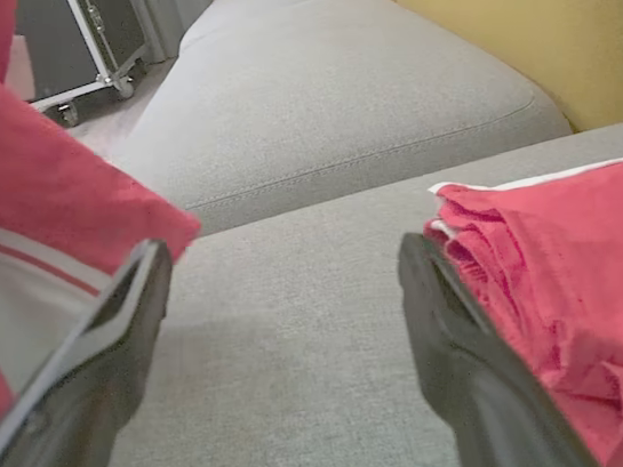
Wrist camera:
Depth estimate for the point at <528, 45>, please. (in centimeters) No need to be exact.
67 centimeters.
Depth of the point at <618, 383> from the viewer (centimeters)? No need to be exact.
17 centimeters.
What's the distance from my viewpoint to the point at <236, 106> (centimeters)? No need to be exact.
73 centimeters.
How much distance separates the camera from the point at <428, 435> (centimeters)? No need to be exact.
21 centimeters.
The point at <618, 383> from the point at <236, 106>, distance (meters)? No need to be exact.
0.62 meters.
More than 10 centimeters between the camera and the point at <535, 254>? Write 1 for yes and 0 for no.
1
